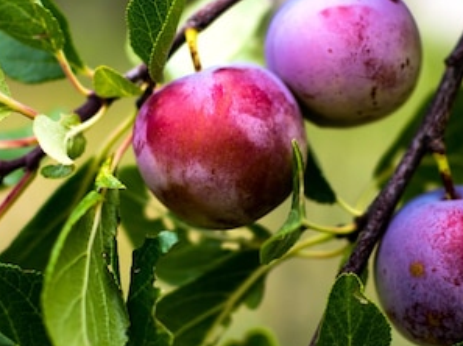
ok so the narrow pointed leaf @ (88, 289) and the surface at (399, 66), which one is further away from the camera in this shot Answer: surface at (399, 66)
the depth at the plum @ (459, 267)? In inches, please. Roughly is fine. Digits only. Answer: 16
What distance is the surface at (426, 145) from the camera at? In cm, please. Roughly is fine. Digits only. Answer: 44
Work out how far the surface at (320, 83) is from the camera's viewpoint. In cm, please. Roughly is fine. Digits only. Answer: 44
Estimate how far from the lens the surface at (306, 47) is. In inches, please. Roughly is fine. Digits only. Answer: 18
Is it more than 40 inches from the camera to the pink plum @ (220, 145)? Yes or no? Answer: no
